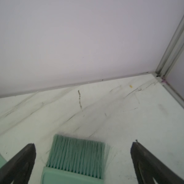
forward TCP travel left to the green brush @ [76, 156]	7.8cm.
